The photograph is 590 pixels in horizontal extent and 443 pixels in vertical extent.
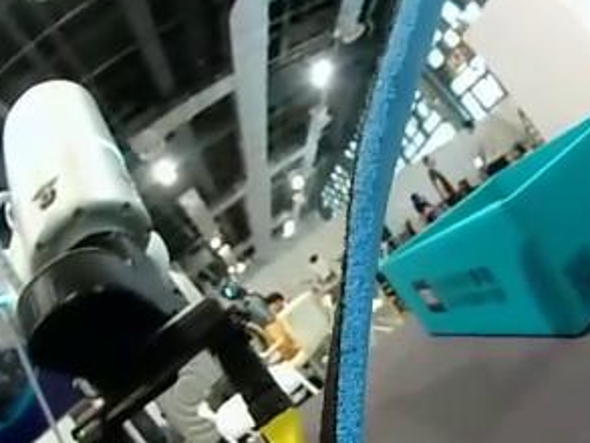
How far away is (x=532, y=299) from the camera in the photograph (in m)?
0.34

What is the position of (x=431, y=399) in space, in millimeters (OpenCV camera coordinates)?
(149, 193, 417)

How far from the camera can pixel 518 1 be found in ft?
15.70

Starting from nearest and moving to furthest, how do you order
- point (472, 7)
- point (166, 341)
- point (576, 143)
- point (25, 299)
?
point (25, 299) < point (166, 341) < point (576, 143) < point (472, 7)

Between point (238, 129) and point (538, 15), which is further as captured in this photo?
point (238, 129)

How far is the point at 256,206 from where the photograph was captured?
7.91 metres

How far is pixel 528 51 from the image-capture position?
5005mm

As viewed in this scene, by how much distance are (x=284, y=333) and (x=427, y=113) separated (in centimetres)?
583.9

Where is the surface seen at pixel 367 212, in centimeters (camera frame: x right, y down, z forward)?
(1.4, -0.2, 7.9)

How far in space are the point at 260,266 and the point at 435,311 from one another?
7.08 meters

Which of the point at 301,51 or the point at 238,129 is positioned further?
the point at 238,129

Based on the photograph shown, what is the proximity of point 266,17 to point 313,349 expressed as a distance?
519.2 centimetres

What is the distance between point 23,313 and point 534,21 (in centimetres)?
632.3

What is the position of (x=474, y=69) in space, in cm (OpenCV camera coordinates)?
(282.3, -265.4, 630.5)

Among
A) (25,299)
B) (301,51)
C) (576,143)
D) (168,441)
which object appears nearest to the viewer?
(25,299)

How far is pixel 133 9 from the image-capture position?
16.507 feet

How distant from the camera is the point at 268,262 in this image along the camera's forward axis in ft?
24.80

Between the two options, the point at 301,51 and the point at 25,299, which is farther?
the point at 301,51

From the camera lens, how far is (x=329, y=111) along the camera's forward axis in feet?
26.07

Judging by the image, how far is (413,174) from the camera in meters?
7.16

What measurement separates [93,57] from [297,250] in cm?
464.9

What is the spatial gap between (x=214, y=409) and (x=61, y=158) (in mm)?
2467

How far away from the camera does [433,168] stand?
23.007 ft
